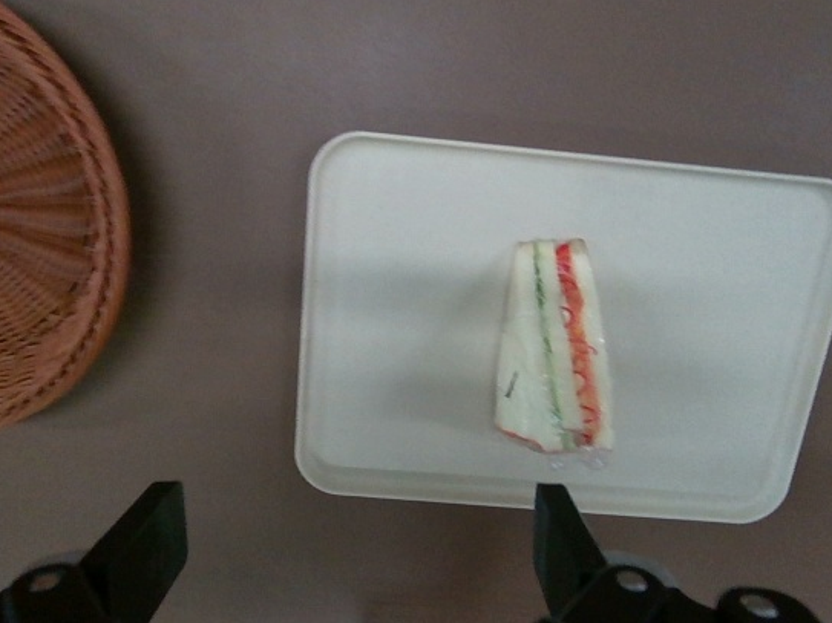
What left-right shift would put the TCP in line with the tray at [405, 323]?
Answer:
Right: 1.1cm
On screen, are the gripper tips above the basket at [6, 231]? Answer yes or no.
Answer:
No
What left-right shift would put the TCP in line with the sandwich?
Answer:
Right: 10.7cm
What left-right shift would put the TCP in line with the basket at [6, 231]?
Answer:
Left: 25.5cm
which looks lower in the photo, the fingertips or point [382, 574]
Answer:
Point [382, 574]
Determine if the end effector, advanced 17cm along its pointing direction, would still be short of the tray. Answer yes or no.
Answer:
Yes
